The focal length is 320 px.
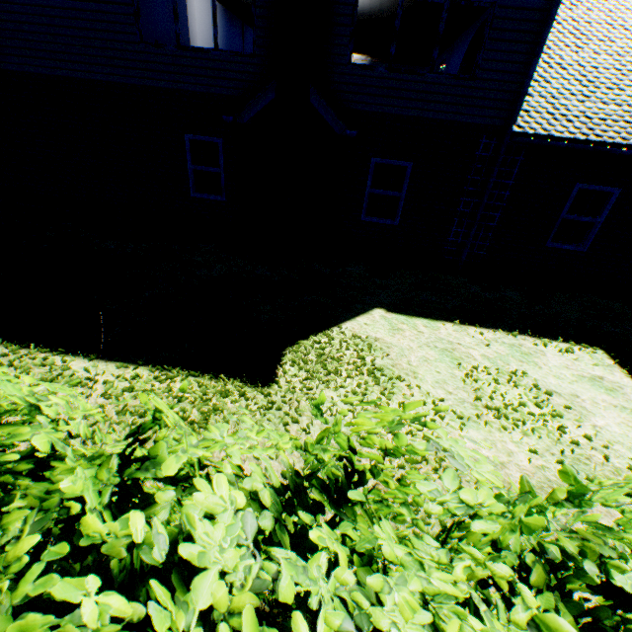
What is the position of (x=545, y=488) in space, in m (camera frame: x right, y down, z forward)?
(2.70, 2.03, 3.72)

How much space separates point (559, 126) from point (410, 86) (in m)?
3.50

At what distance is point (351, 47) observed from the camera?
7047 millimetres

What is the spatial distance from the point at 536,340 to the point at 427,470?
174 inches

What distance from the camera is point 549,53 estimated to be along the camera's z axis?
7.95m

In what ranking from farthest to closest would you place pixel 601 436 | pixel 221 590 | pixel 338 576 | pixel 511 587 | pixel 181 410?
pixel 601 436, pixel 181 410, pixel 511 587, pixel 338 576, pixel 221 590

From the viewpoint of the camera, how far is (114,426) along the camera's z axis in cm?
384

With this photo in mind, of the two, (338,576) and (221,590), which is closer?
(221,590)

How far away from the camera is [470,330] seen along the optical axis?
6.51 metres

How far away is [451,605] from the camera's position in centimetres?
103

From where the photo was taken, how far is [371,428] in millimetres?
1540

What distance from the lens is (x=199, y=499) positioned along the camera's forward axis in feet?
3.75

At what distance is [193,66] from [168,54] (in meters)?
0.62

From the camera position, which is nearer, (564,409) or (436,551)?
(436,551)

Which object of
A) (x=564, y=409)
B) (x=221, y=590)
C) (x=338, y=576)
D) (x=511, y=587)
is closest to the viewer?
(x=221, y=590)

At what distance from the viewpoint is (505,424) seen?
4492 millimetres

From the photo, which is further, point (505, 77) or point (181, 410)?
point (505, 77)

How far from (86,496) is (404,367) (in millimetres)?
4794

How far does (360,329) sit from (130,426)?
403 centimetres

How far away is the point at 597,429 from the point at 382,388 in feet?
10.3

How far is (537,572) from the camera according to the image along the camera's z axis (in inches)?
46.4

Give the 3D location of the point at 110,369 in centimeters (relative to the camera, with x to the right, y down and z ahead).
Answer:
(-301, 79, 462)

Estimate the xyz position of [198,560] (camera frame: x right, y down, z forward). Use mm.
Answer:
(-379, 791, 1022)
